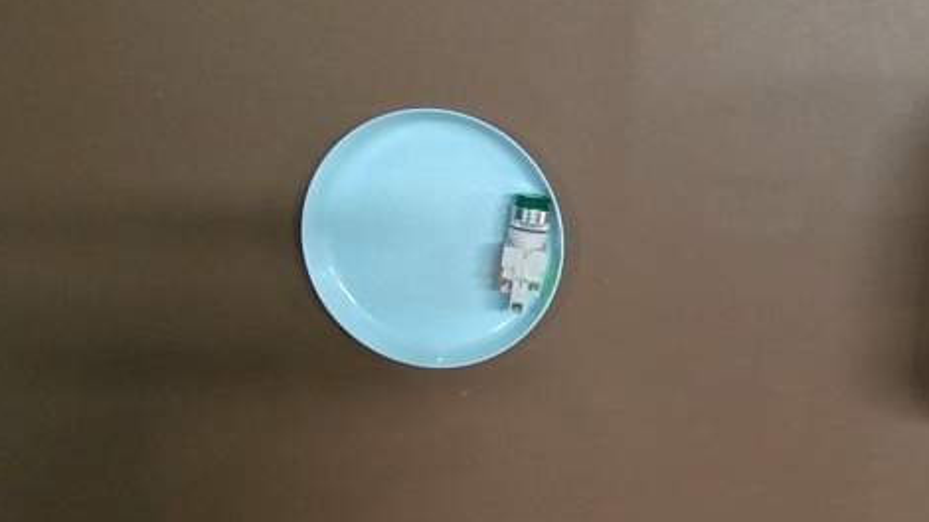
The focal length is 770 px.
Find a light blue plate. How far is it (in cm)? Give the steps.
Pixel: (406, 210)
Endpoints: (303, 238), (564, 238)
Apparent size = 564 − 303 = 261 px
Physical size ≈ 18.5 cm
Distance from the camera = focal length × physical size / apparent size = 770 × 18.5 / 261 = 54.6 cm
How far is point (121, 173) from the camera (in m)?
0.541
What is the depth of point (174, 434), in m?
0.609
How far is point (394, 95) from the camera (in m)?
0.523
